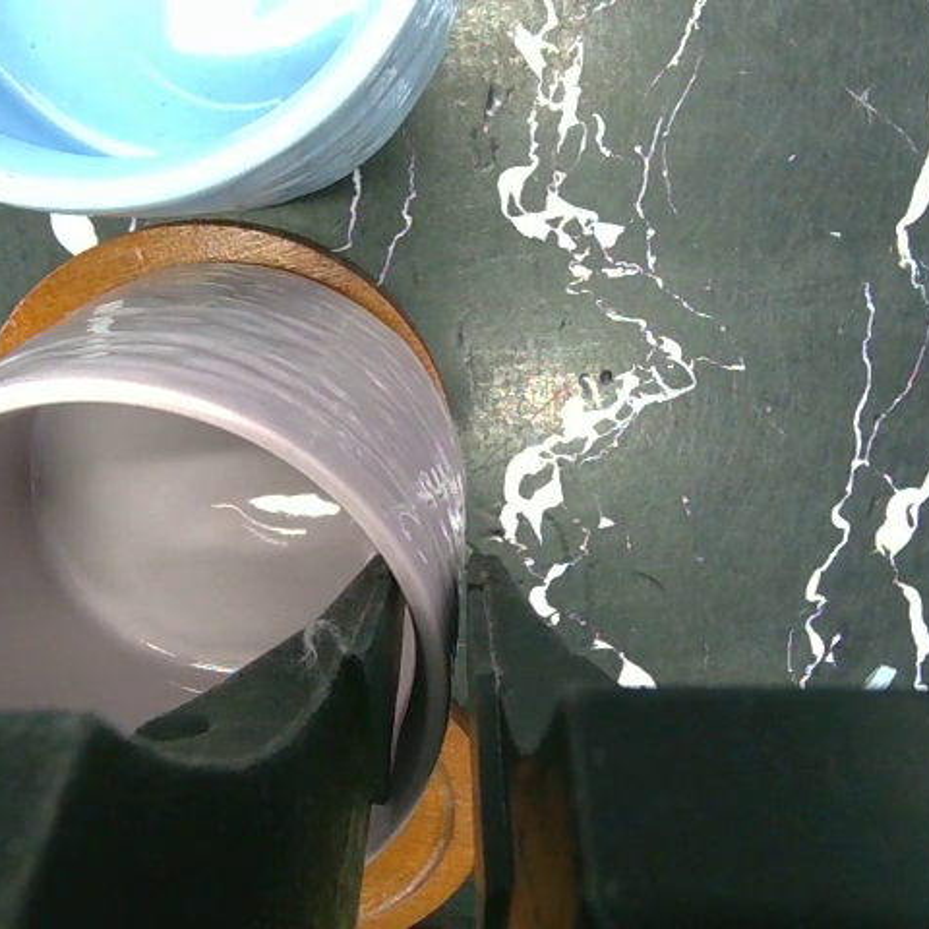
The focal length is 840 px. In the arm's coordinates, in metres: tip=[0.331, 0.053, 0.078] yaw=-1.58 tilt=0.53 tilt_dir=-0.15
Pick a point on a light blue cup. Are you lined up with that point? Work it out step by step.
Light blue cup: pixel (151, 107)
Spot straight below the gripper: (431, 572)
Offset right in the image ≈ -0.053 m
Offset up in the image ≈ 0.081 m
Image right, in the arm's axes = (cos(yaw), sin(yaw)) = (cos(-1.58), sin(-1.58)) = (-0.009, -1.000)
Image up, in the arm's axes = (-sin(yaw), cos(yaw)) = (1.000, -0.009)
Move = offset right · image right + offset up · image up = -0.053 · (-0.009, -1.000) + 0.081 · (1.000, -0.009) = (0.081, 0.052) m
Target = tip + move = (0.331, 0.053) + (0.081, 0.052) = (0.412, 0.105) m
Length of the move = √(0.081² + 0.052²) = 0.096 m
Lined up (within 0.02 m)? 0.096 ≥ 0.02, so no
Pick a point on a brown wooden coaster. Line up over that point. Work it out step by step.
Brown wooden coaster: pixel (420, 869)
Spot straight below the gripper: (431, 572)
Offset right in the image ≈ -0.004 m
Offset up in the image ≈ -0.130 m
Image right, in the arm's axes = (cos(yaw), sin(yaw)) = (cos(-1.58), sin(-1.58)) = (-0.009, -1.000)
Image up, in the arm's axes = (-sin(yaw), cos(yaw)) = (1.000, -0.009)
Move = offset right · image right + offset up · image up = -0.004 · (-0.009, -1.000) + (-0.130) · (1.000, -0.009) = (-0.130, 0.005) m
Target = tip + move = (0.331, 0.053) + (-0.130, 0.005) = (0.201, 0.058) m
Length of the move = √((-0.130)² + 0.005²) = 0.130 m
Already lined up (within 0.02 m)? 0.130 ≥ 0.02, so no
